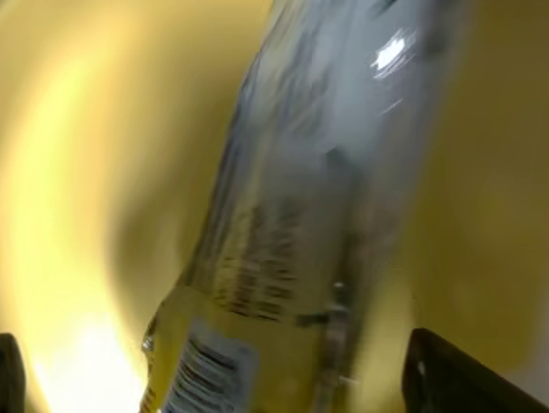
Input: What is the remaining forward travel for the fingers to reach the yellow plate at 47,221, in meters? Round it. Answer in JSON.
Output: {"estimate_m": 0.03}
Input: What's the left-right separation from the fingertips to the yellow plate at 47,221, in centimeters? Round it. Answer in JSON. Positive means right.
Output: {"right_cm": -4}
